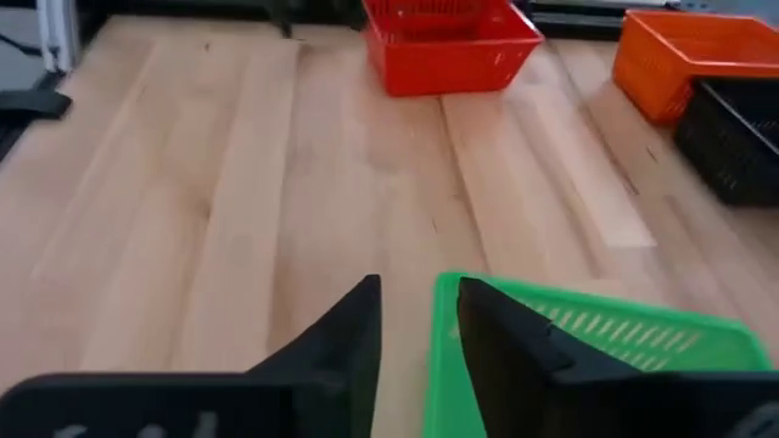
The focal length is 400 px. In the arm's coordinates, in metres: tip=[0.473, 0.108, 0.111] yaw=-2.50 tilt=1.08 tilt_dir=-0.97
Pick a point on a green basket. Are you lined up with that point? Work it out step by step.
Green basket: pixel (659, 338)
Going straight down, the gripper lands at: (390, 410)
Error right in the picture ≈ 0.131 m
Error up in the picture ≈ 0.026 m
Picture right, in the arm's axes = (cos(yaw), sin(yaw)) = (cos(-2.50), sin(-2.50)) = (-0.801, -0.598)
Picture up, in the arm's axes = (-sin(yaw), cos(yaw)) = (0.598, -0.801)
Move = error right × picture right + error up × picture up = 0.131 × (-0.801, -0.598) + 0.026 × (0.598, -0.801) = (-0.089, -0.099) m
Goal = tip + move = (0.473, 0.108) + (-0.089, -0.099) = (0.384, 0.009) m
Distance to move = √((-0.089)² + (-0.099)²) = 0.133 m
Lined up (within 0.02 m)? 0.133 ≥ 0.02, so no
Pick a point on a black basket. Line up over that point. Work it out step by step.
Black basket: pixel (726, 138)
Going straight down, the gripper lands at: (390, 410)
Error right in the picture ≈ 0.265 m
Error up in the picture ≈ 0.196 m
Picture right, in the arm's axes = (cos(yaw), sin(yaw)) = (cos(-2.50), sin(-2.50)) = (-0.801, -0.598)
Picture up, in the arm's axes = (-sin(yaw), cos(yaw)) = (0.598, -0.801)
Move = error right × picture right + error up × picture up = 0.265 × (-0.801, -0.598) + 0.196 × (0.598, -0.801) = (-0.095, -0.315) m
Goal = tip + move = (0.473, 0.108) + (-0.095, -0.315) = (0.378, -0.207) m
Distance to move = √((-0.095)² + (-0.315)²) = 0.329 m
Lined up before moving (within 0.02 m)? 0.329 ≥ 0.02, so no
